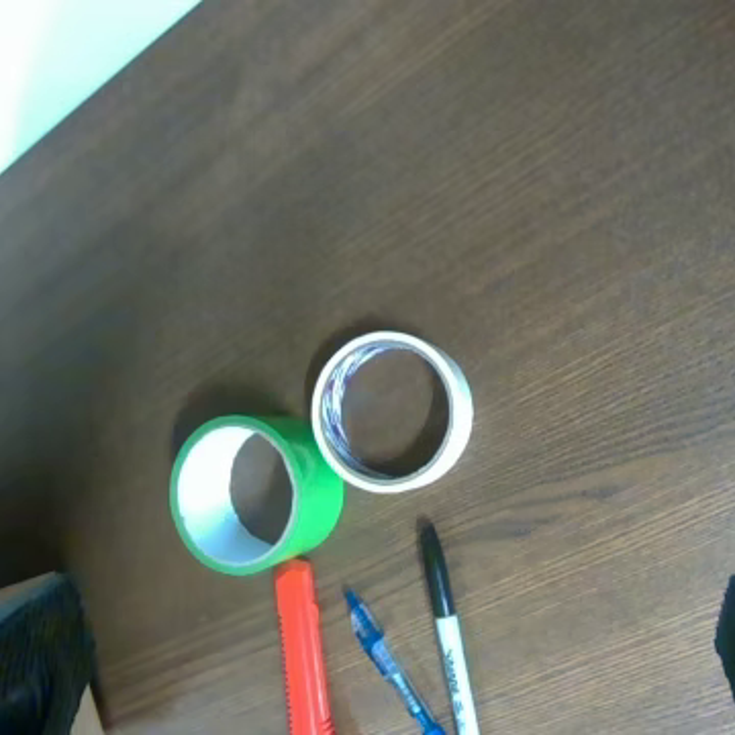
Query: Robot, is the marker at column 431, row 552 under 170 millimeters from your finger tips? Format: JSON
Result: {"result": false}
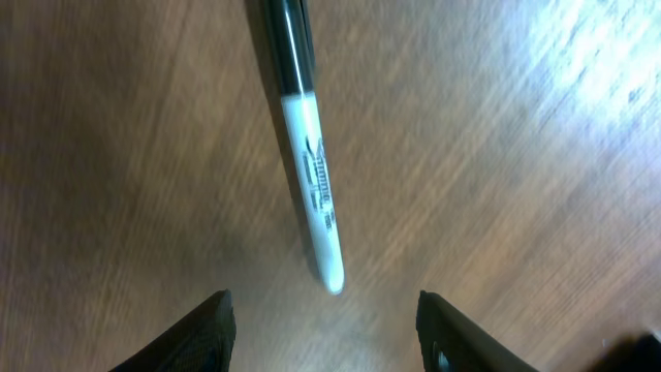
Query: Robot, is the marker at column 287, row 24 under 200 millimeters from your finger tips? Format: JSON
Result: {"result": true}
